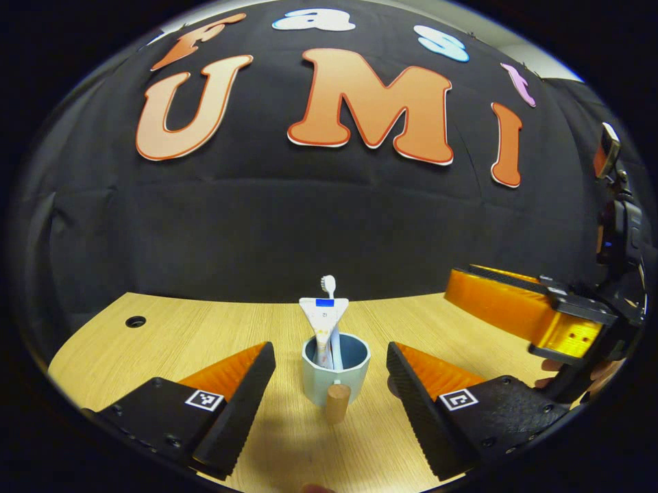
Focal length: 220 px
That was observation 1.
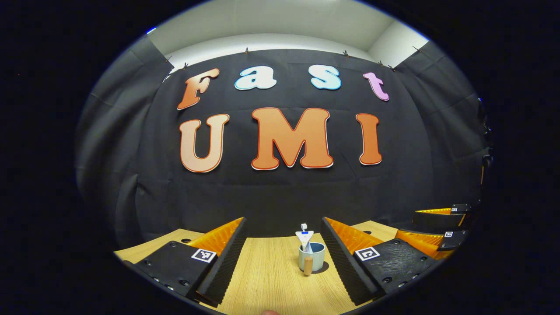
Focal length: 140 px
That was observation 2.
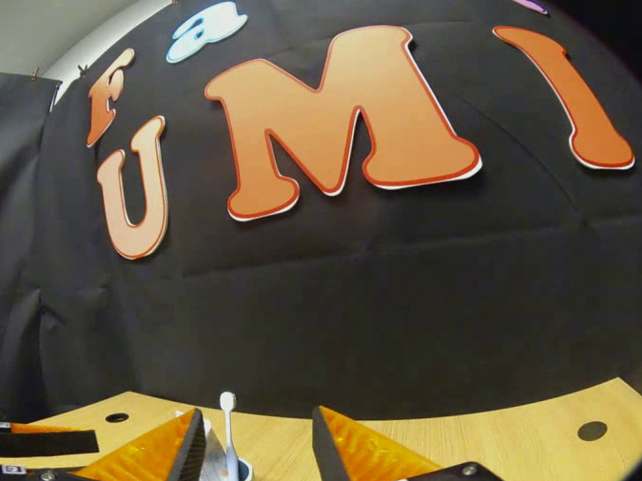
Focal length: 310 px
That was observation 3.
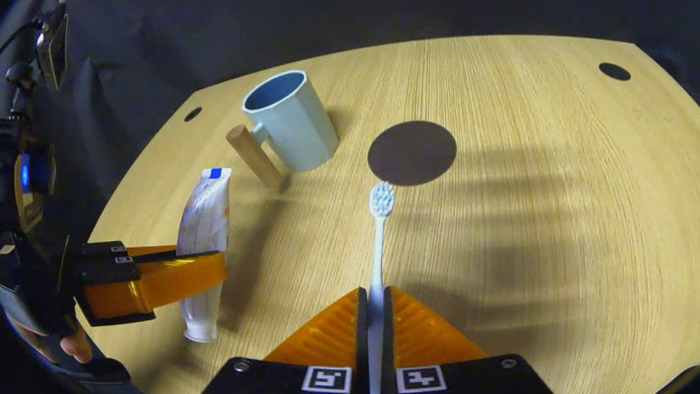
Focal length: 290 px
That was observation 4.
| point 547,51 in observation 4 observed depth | 31cm |
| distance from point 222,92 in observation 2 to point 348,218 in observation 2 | 99cm |
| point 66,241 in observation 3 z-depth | 61cm |
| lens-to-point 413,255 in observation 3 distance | 36cm |
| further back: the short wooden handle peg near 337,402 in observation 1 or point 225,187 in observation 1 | Point 225,187 in observation 1 |
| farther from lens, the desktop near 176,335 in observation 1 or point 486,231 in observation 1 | Point 486,231 in observation 1 |
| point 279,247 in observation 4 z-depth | 27cm |
